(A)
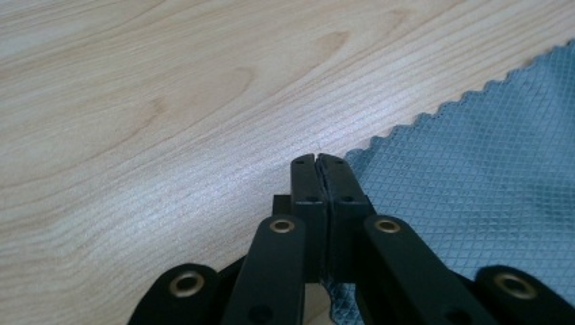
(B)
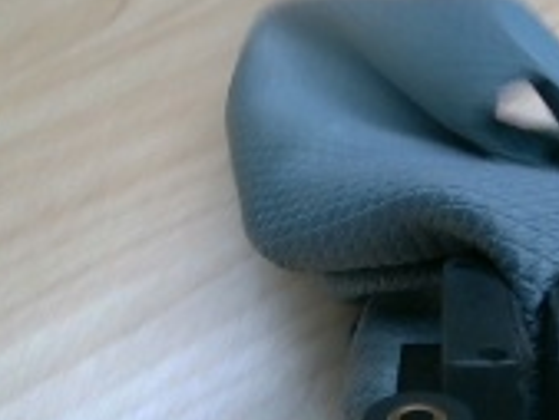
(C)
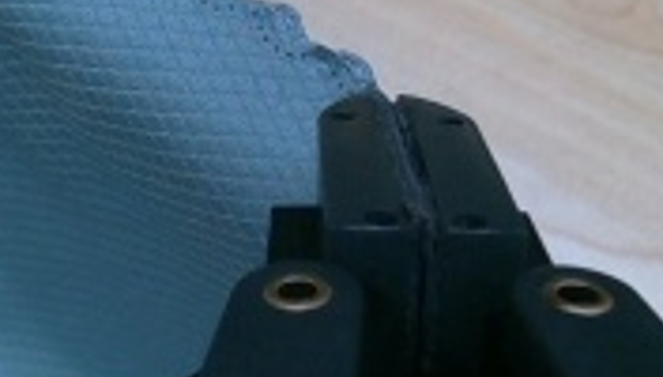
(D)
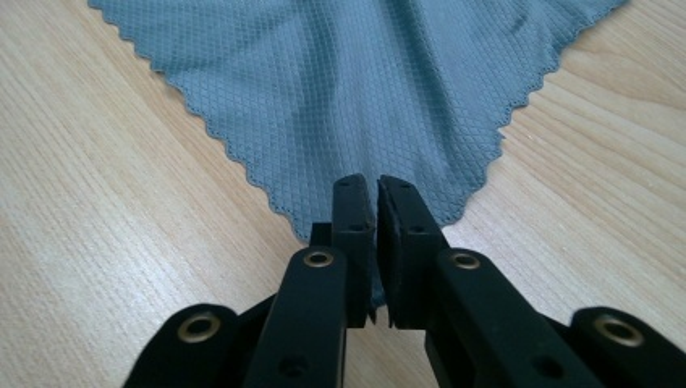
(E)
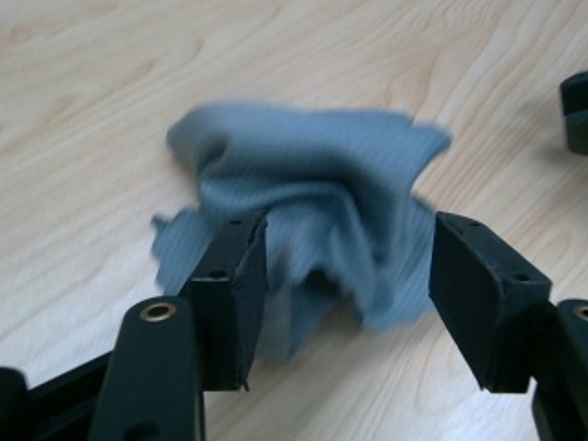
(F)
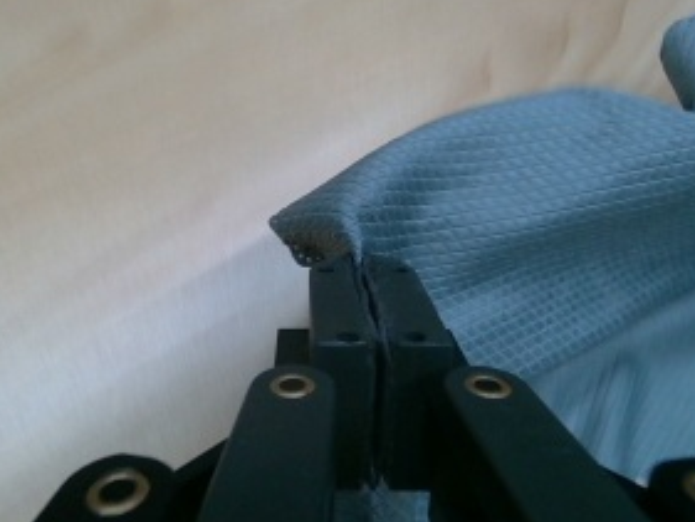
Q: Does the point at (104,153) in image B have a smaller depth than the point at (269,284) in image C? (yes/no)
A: No
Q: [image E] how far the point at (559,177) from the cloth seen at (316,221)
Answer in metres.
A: 0.161 m
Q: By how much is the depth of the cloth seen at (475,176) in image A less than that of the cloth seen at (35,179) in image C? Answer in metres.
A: 0.042 m
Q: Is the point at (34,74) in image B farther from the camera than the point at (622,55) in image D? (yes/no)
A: Yes
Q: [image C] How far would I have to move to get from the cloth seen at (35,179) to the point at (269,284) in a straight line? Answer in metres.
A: 0.082 m
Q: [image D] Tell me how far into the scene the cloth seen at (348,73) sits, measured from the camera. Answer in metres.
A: 0.139 m
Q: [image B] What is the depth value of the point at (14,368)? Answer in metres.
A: 0.168 m
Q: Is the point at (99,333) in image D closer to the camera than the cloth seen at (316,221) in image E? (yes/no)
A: Yes
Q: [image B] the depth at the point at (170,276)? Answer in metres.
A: 0.177 m
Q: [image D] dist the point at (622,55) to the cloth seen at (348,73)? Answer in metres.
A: 0.131 m
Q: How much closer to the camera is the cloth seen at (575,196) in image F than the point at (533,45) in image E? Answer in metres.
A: 0.143 m
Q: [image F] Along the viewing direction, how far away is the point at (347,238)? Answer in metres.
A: 0.126 m
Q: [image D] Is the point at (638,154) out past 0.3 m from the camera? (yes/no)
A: No
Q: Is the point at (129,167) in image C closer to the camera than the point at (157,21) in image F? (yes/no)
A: Yes
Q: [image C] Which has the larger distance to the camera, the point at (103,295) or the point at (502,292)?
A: The point at (103,295)
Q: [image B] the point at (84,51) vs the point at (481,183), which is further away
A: The point at (84,51)
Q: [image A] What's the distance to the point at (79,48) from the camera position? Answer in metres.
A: 0.136 m
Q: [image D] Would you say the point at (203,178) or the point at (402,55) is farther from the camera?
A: The point at (402,55)
